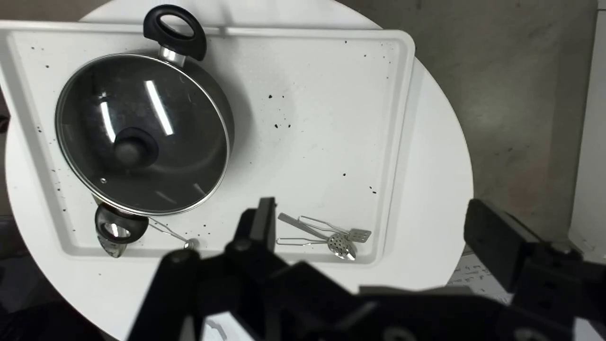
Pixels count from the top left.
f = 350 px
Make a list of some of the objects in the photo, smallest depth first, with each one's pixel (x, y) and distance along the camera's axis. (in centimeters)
1. white plastic tray: [322, 125]; 59.4 cm
2. black pot with glass lid: [151, 133]; 60.1 cm
3. metal slotted spatula: [356, 235]; 68.3 cm
4. metal ladle: [191, 243]; 71.7 cm

